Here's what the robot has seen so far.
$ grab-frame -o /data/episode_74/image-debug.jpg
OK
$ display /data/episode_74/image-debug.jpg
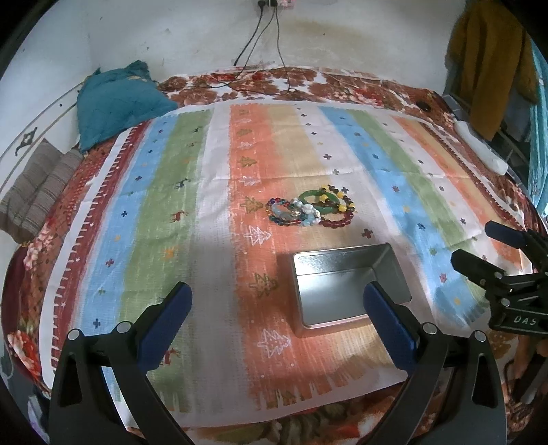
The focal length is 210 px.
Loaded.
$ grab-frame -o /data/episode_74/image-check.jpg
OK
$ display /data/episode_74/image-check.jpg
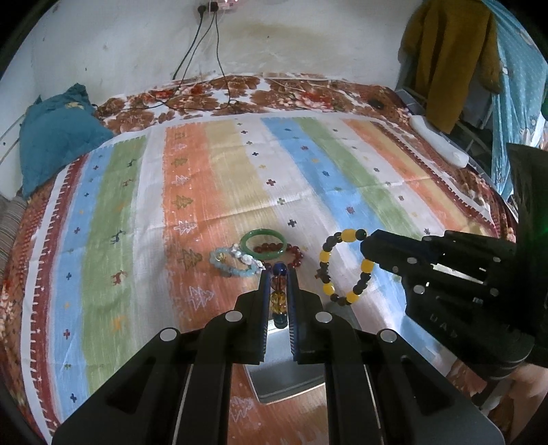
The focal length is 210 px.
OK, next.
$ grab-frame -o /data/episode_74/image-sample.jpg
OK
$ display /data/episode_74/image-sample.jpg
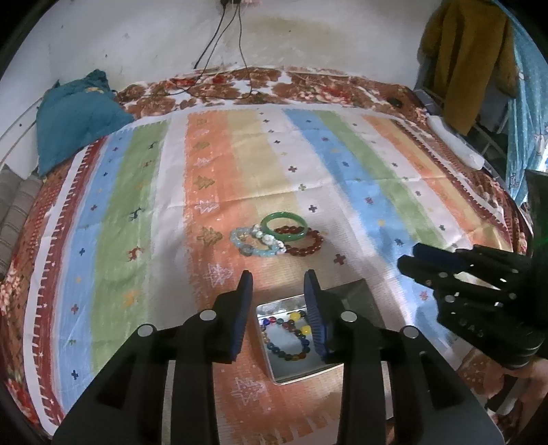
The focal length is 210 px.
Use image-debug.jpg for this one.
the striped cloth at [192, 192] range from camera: 0.384 meters
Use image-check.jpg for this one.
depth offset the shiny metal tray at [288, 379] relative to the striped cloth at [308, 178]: -0.250 meters
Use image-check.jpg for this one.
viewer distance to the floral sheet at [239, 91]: 0.732 meters
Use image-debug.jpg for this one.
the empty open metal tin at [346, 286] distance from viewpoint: 0.283 meters
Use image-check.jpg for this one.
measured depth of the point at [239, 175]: 0.449 meters
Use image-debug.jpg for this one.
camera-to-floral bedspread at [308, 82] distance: 0.778 meters
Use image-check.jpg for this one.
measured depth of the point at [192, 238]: 0.335 meters
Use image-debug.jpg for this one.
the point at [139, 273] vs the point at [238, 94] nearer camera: the point at [139, 273]
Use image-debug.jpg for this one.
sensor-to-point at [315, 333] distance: 0.223 meters
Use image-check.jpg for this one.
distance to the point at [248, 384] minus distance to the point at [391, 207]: -0.249 meters
